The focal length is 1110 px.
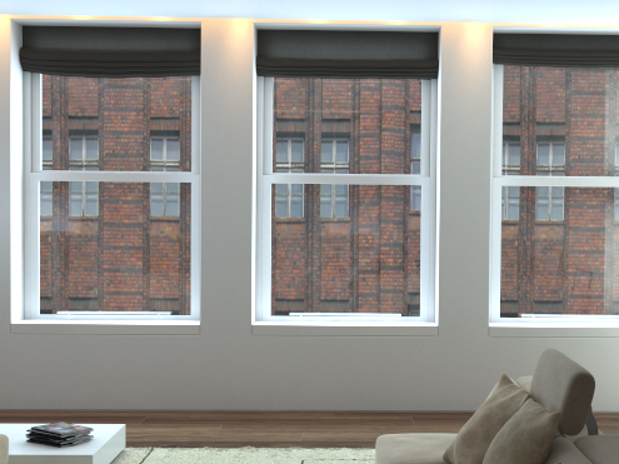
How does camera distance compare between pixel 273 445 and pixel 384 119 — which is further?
pixel 384 119

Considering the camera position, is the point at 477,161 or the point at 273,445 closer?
the point at 273,445

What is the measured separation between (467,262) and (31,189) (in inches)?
138

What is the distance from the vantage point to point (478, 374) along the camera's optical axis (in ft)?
28.1

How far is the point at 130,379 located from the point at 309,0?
3.23 m

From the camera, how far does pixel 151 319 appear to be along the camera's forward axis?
8.99 meters

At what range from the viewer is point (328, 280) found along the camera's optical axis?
894 centimetres

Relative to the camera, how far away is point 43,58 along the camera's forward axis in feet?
29.1

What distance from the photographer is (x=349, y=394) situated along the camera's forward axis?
861cm

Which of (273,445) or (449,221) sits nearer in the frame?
(273,445)

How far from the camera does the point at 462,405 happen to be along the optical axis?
858cm

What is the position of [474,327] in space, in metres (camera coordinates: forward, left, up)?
(8.56, -1.29, -0.74)

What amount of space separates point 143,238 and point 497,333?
2.91 meters

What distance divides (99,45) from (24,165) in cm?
112

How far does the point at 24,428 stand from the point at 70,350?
5.33ft

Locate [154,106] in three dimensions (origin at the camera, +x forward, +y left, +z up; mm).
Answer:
(8994, 1231, 998)

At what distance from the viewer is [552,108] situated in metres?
8.87

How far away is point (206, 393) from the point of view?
341 inches

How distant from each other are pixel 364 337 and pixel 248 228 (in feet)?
4.04

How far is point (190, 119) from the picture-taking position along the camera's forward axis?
8.98 m

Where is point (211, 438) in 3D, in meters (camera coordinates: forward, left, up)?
(7.65, 0.66, -1.42)
